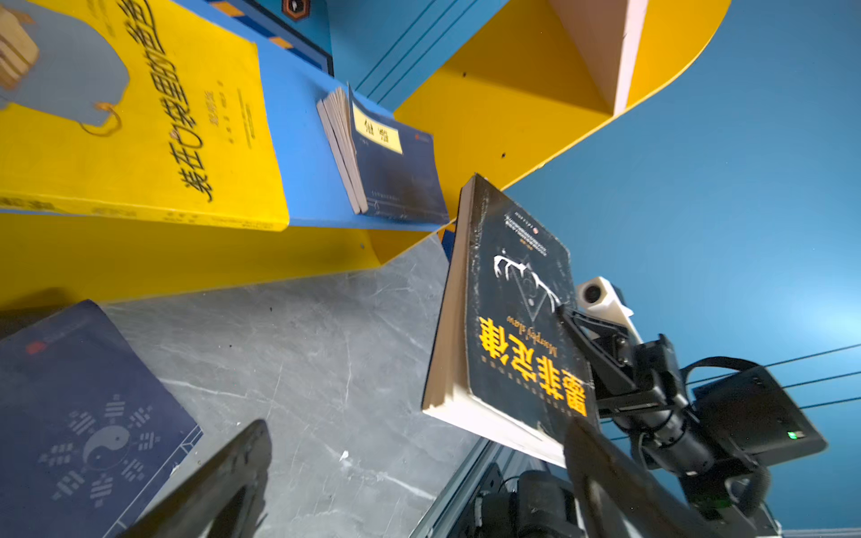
- how far is the black book at [509, 383] off the gripper centerline, left or right?
- Right by 59 mm
- Is the tool tip closer to the cover at [100, 434] or the yellow book at [136, 127]?
- The yellow book
- The black book at [509, 383] — how far ahead of the fingertips along the approach axis?
- 78 mm
